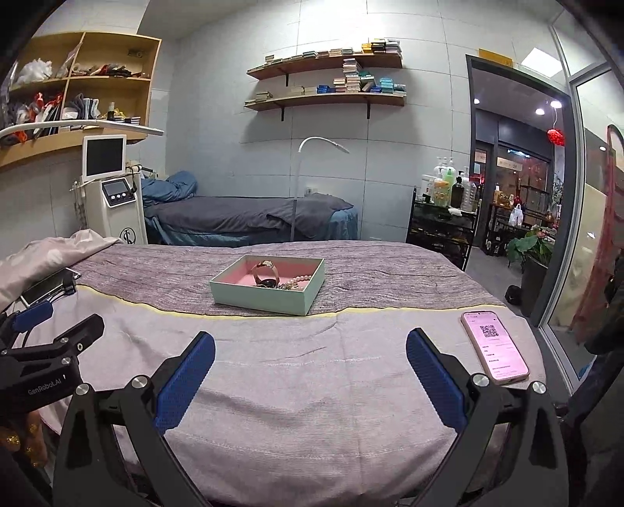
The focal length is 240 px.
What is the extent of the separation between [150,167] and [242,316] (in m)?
2.718

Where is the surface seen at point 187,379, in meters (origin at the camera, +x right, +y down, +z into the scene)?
(-0.050, 0.047, 0.079)

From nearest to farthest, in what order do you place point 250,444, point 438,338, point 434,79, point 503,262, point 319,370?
point 250,444
point 319,370
point 438,338
point 434,79
point 503,262

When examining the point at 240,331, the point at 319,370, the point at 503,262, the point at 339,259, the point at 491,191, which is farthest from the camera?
the point at 491,191

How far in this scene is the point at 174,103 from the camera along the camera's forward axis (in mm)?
1988

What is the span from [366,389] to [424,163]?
61.16 inches

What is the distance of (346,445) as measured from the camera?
182 mm

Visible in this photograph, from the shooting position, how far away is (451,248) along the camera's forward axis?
3.443ft

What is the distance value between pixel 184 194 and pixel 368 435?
7.759 ft

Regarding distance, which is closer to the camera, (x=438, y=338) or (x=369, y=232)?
(x=438, y=338)

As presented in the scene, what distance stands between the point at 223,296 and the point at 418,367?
41.0 centimetres

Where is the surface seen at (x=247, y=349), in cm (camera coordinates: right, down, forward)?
(-9.2, 12.5, 32.3)

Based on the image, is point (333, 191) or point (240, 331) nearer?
point (240, 331)

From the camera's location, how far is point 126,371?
9.75 inches

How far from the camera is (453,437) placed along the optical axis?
0.539 ft

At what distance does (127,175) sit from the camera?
1108mm

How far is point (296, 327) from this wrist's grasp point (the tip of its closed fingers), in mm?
250

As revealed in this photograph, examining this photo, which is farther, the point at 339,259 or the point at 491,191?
the point at 491,191

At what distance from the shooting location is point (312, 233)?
1.129 metres

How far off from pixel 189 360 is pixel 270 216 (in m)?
1.086

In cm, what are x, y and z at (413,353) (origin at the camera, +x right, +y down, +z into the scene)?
(4.9, 4.3, 10.1)

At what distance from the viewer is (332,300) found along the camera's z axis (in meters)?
0.443

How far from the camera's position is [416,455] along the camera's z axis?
0.526 ft

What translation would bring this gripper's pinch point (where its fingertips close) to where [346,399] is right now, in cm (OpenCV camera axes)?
(3.8, 11.4, 10.3)

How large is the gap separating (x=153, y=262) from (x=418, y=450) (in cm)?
77.6

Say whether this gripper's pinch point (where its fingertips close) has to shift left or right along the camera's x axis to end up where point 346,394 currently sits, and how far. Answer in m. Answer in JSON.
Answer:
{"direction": "right", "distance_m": 0.039}

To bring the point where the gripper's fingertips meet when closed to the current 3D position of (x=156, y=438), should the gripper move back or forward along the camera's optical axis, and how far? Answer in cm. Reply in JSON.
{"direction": "back", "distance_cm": 8.8}
